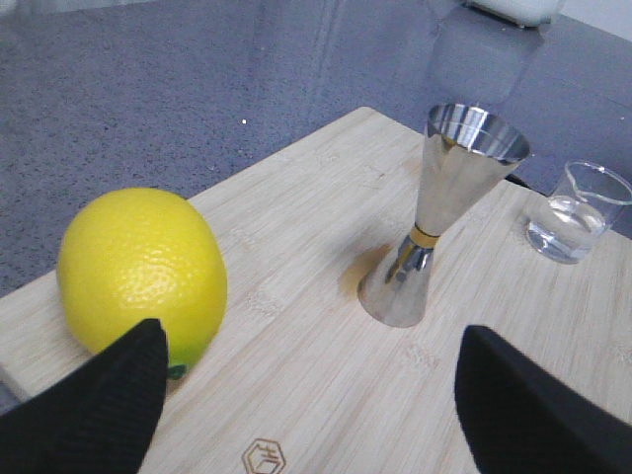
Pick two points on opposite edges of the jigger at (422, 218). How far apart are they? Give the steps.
Actual span ≈ 12.2 cm
Edge pixels: (364, 309), (491, 113)
Span in the image = √((491 - 364)² + (309 - 113)²) = 234 px
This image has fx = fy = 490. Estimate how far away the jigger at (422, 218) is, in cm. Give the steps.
Depth = focal length × actual span / span in the image = 490 × 12.2 / 234 = 25.5 cm
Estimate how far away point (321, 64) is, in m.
0.59
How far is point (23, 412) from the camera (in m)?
0.07
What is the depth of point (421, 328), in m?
0.27
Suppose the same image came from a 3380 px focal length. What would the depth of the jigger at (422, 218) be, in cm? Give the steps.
Depth = focal length × actual span / span in the image = 3380 × 12.2 / 234 = 176.2 cm
